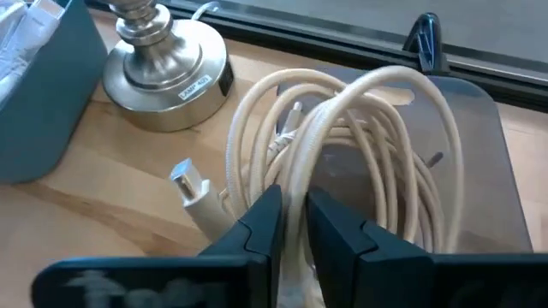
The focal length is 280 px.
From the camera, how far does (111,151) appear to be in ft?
0.885

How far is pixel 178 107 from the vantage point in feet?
0.822

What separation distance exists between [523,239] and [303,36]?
26.8 cm

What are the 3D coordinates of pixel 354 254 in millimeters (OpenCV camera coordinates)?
(19, 23, 64)

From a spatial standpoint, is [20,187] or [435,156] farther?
[20,187]

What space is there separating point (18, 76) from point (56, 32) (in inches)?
2.08

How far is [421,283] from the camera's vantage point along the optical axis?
1.66 inches

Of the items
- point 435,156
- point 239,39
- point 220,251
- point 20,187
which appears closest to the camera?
point 220,251

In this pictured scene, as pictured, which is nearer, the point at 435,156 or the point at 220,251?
the point at 220,251

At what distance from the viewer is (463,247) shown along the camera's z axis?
0.202m

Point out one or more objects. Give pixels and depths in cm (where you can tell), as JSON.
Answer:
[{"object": "clear bin", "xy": [479, 171]}, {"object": "beige coil", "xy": [294, 201], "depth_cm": 9.8}, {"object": "beige coiled USB cable", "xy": [343, 146]}]

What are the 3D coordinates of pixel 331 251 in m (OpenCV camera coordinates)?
(0.017, 0.029, 0.080)

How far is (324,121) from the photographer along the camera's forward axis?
10.5 centimetres

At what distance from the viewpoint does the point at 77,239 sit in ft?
0.757

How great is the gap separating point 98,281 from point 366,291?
0.051 meters

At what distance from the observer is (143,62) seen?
254 millimetres

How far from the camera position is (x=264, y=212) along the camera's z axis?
81 mm

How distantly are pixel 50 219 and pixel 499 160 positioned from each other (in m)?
0.383
